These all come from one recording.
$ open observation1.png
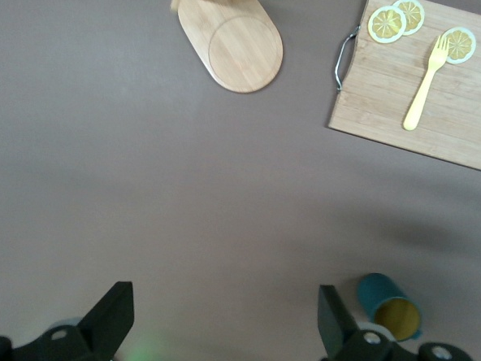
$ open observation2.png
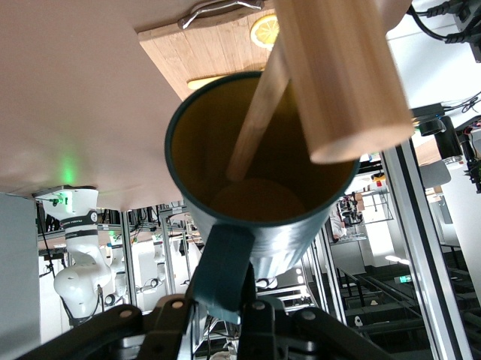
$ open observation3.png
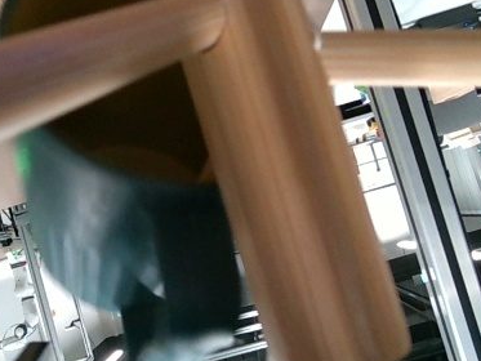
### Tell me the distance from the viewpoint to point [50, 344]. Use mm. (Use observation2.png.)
From where the picture was taken, point [50, 344] is about 93 mm away.

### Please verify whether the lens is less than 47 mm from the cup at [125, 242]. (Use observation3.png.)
no

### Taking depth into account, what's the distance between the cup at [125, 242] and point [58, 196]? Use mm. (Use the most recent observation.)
The direct distance between the cup at [125, 242] and point [58, 196] works out to 19 mm.

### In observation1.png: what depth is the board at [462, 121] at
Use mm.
From the lens, the board at [462, 121] is about 534 mm away.

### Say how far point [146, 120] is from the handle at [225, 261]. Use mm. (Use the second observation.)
Measured point to point, point [146, 120] and the handle at [225, 261] are 622 mm apart.

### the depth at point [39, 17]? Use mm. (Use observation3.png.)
Measured from the camera, point [39, 17] is 125 mm away.

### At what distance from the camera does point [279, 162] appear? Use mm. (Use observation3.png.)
In camera coordinates, point [279, 162] has a depth of 84 mm.

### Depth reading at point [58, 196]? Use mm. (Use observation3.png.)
The camera sees point [58, 196] at a depth of 114 mm.

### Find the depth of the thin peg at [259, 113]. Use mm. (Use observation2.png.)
The camera is separated from the thin peg at [259, 113] by 126 mm.

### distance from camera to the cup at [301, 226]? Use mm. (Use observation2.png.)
The z-distance from the camera to the cup at [301, 226] is 111 mm.

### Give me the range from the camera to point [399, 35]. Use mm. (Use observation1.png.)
Point [399, 35] lies at roughly 515 mm from the camera.

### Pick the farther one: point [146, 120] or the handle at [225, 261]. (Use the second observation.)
When point [146, 120] and the handle at [225, 261] are compared by camera distance, the farther is point [146, 120].

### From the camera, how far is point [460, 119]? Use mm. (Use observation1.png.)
The estimated depth of point [460, 119] from the camera is 534 mm.

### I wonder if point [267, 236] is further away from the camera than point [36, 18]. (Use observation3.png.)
no

